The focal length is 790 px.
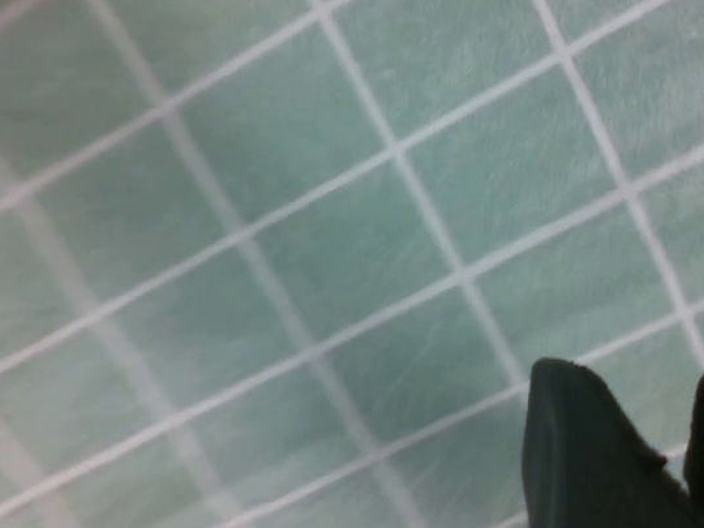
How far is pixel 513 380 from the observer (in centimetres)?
21.7

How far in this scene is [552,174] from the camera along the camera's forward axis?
7.99 inches

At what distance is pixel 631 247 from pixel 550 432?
12.0 centimetres

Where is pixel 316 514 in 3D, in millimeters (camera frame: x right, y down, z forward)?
(-10, 73, 229)

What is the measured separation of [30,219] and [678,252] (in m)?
0.17

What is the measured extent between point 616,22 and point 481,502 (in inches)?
5.24

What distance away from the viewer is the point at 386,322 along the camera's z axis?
215 mm

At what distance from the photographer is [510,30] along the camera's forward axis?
0.641 feet

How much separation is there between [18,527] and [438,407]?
0.13 m

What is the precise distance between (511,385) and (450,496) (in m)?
0.04

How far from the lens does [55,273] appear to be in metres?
0.22

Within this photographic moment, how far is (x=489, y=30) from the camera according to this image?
19.6cm

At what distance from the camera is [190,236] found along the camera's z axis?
0.21m

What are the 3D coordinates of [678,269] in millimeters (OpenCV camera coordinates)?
(84, 1, 207)

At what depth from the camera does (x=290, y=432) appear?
224mm

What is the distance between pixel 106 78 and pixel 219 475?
4.50 inches

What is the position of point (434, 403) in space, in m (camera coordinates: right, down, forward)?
(0.023, 0.039, 0.219)

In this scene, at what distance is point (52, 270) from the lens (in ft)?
0.71
